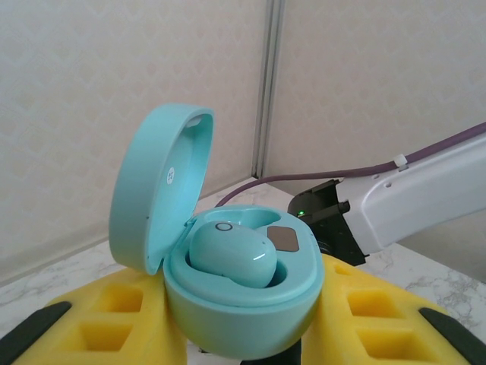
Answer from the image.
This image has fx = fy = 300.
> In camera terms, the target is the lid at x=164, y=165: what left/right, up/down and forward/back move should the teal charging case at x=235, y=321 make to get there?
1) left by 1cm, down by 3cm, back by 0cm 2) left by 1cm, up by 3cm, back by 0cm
2
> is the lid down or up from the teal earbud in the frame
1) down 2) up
2
